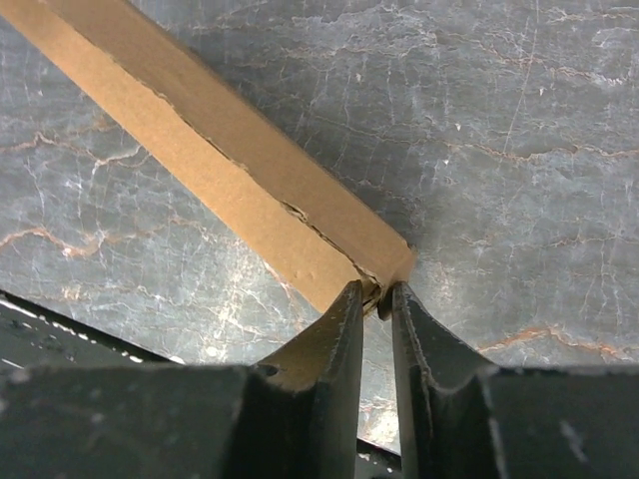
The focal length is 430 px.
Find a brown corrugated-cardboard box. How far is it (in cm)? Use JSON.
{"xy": [300, 219], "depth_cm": 14.6}
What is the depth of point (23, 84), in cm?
29.8
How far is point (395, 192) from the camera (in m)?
0.284
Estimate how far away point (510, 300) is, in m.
0.281
